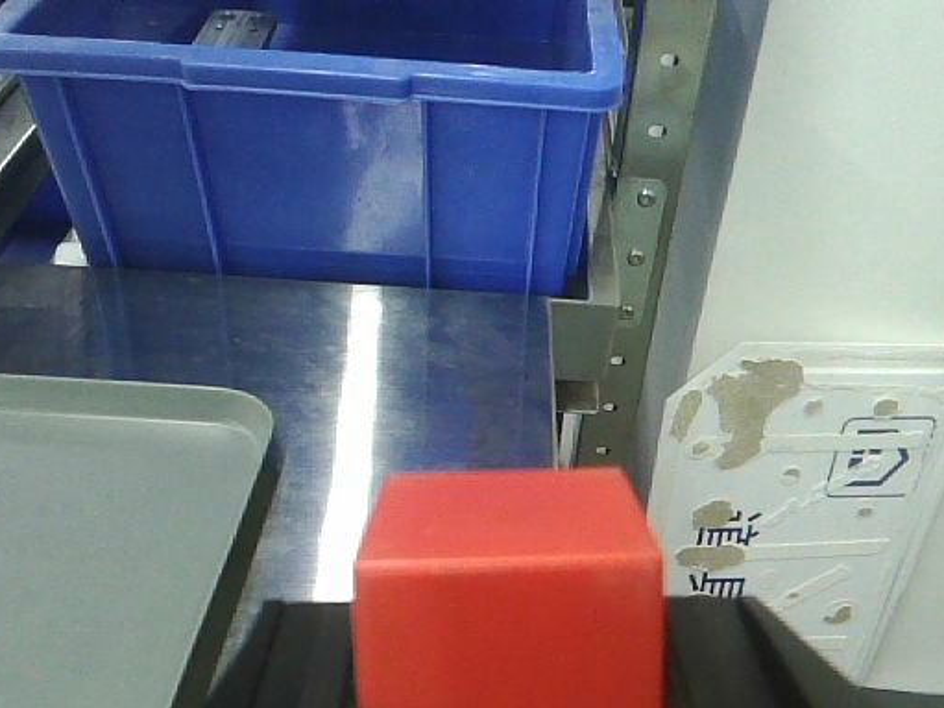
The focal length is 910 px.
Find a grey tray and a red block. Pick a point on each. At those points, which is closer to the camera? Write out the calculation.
Grey tray: pixel (84, 503), depth: about 39.5 cm
Red block: pixel (510, 610), depth: about 9.6 cm
Depths: 9.6 < 39.5
Answer: red block
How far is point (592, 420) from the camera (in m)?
0.812
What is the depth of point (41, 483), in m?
0.403
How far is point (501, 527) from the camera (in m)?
0.104
